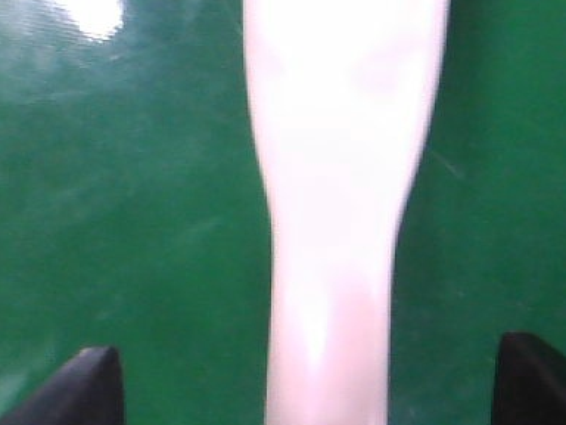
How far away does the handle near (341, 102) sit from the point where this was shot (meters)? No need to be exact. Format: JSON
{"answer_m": 0.14}
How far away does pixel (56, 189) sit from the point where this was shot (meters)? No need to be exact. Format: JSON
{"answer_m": 0.21}
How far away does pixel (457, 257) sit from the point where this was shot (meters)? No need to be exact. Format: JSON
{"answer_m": 0.21}
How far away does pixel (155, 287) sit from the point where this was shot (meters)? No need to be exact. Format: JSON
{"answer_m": 0.21}
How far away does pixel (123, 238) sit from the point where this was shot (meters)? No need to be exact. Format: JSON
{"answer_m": 0.21}
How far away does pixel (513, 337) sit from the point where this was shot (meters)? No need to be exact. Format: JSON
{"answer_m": 0.12}
